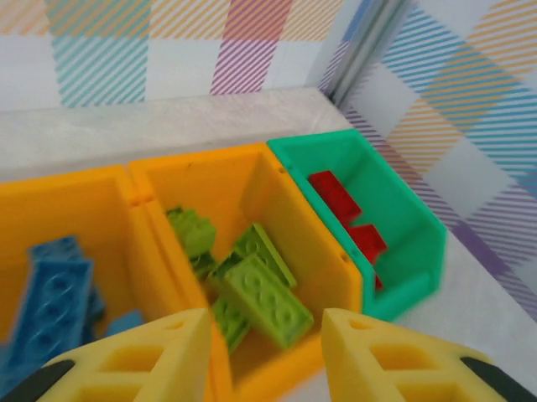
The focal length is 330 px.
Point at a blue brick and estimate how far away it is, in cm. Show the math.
Pixel: (49, 327)
Opposite edges: (38, 363), (70, 261)
Apparent size = √((70 − 38)² + (363 − 261)²) = 107 px
Actual size ≈ 5.7 cm
Depth = focal length × actual size / apparent size = 330 × 5.7 / 107 = 17.6 cm
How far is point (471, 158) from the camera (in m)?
0.46
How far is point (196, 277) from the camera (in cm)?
26.1
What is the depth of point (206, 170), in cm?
26.3
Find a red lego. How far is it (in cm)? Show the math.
Pixel: (325, 183)
Opposite edges: (317, 172), (353, 219)
Apparent size = √((353 − 317)² + (219 − 172)²) = 59 px
Actual size ≈ 6.4 cm
Depth = focal length × actual size / apparent size = 330 × 6.4 / 59 = 35.8 cm
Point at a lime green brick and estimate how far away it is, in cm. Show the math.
Pixel: (256, 242)
Opposite edges: (243, 233), (296, 285)
Apparent size = √((296 − 243)² + (285 − 233)²) = 74 px
Actual size ≈ 6.5 cm
Depth = focal length × actual size / apparent size = 330 × 6.5 / 74 = 29.0 cm
